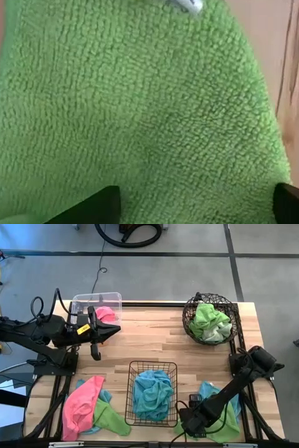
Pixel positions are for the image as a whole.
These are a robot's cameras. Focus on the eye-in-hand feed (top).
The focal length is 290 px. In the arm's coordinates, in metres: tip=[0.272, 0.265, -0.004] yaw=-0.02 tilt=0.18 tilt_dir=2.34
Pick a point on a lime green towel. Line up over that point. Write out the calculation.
Lime green towel: at (143, 121)
Where the gripper would land: (202, 196)
Offset right in the picture ≈ -0.021 m
Offset up in the picture ≈ 0.029 m
Picture right, in the arm's axes = (cos(yaw), sin(yaw)) = (cos(-0.02), sin(-0.02)) = (1.000, -0.020)
Picture up, in the arm's axes = (-sin(yaw), cos(yaw)) = (0.020, 1.000)
Move = offset right × picture right + offset up × picture up = -0.021 × (1.000, -0.020) + 0.029 × (0.020, 1.000) = (-0.020, 0.029) m
Goal = tip + move = (0.272, 0.265) + (-0.020, 0.029) = (0.252, 0.294) m
Distance to move = √((-0.020)² + 0.029²) = 0.035 m
Lined up before the move (within 0.02 m)? 0.035 ≥ 0.02, so no
